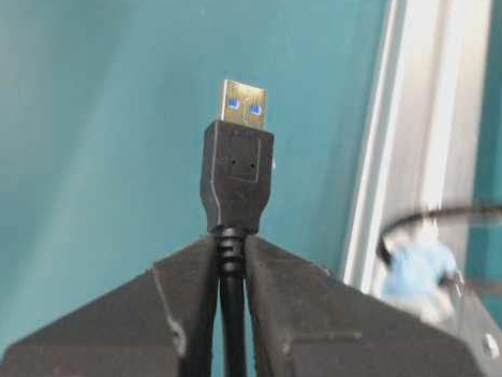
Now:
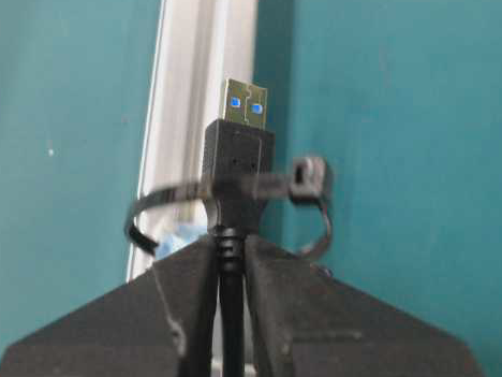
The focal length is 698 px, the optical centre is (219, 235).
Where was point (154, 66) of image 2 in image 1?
[378, 93]
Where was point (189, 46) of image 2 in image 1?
[421, 78]
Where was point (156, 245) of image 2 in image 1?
[395, 262]
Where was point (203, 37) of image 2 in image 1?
[434, 70]
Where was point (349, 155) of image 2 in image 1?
out of view
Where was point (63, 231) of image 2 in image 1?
[284, 241]
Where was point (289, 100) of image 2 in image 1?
[498, 136]
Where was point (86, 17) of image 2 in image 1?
[312, 43]
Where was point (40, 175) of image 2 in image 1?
hidden
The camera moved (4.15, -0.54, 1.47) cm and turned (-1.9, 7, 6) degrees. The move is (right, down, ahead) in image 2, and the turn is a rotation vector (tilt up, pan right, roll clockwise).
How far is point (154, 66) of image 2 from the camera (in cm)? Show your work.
Same point in image 1: (378, 93)
Lens distortion: small
Corrected for the turn = (378, 93) rotated by (1.9, -7, -6) degrees = (275, 60)
Disparity in x = 275 - 154 = 121 px
Pixels from centre = 275 - 219 = 56 px
Depth = (focal length * move right - pixels from centre * move ahead) / disparity = (698 * 4.15 - 56 * 1.47) / 121 = (2896.7 - 82.32) / 121 = 2814.38 / 121 = 23.3 cm
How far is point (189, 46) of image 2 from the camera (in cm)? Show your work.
Same point in image 1: (421, 78)
Lens distortion: small
Corrected for the turn = (421, 78) rotated by (1.9, -7, -6) degrees = (315, 42)
Disparity in x = 315 - 189 = 126 px
Pixels from centre = 315 - 219 = 96 px
Depth = (focal length * move right - pixels from centre * move ahead) / disparity = (698 * 4.15 - 96 * 1.47) / 126 = (2896.7 - 141.12) / 126 = 2755.58 / 126 = 21.9 cm
